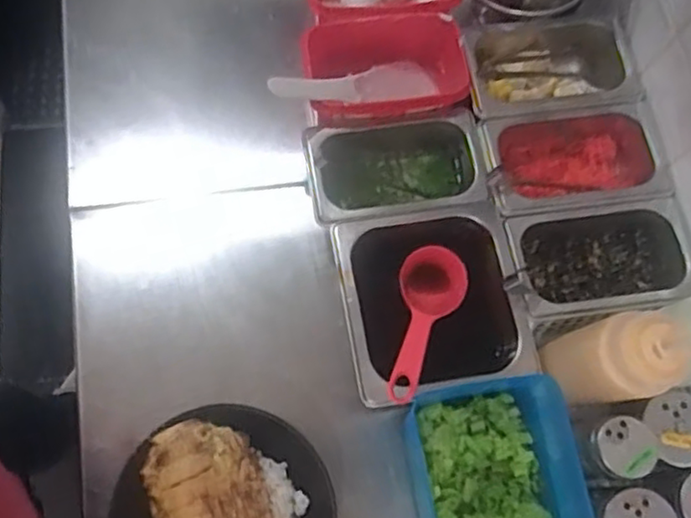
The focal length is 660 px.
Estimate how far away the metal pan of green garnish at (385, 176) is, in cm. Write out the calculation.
Endpoints: (308, 183), (481, 154)
Real size ≈ 17.8 cm
Size in pixels = √((481 − 308)² + (183 − 154)²) = 175 px
Distance from the camera = focal length × real size ÷ size in pixels = 660 × 17.8 ÷ 175 = 67.1 cm
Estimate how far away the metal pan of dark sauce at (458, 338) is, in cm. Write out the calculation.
Endpoints: (414, 213), (446, 385)
Real size ≈ 16.9 cm
Size in pixels = √((446 − 414)² + (385 − 213)²) = 175 px
Distance from the camera = focal length × real size ÷ size in pixels = 660 × 16.9 ÷ 175 = 63.7 cm
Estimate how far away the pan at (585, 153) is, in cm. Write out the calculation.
Endpoints: (487, 172), (661, 152)
Real size ≈ 17.8 cm
Size in pixels = √((661 − 487)² + (172 − 152)²) = 175 px
Distance from the camera = focal length × real size ÷ size in pixels = 660 × 17.8 ÷ 175 = 67.1 cm
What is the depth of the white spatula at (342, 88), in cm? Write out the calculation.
Endpoints: (273, 95), (432, 79)
Real size ≈ 16.1 cm
Size in pixels = √((432 − 273)² + (95 − 79)²) = 160 px
Distance from the camera = focal length × real size ÷ size in pixels = 660 × 16.1 ÷ 160 = 66.4 cm
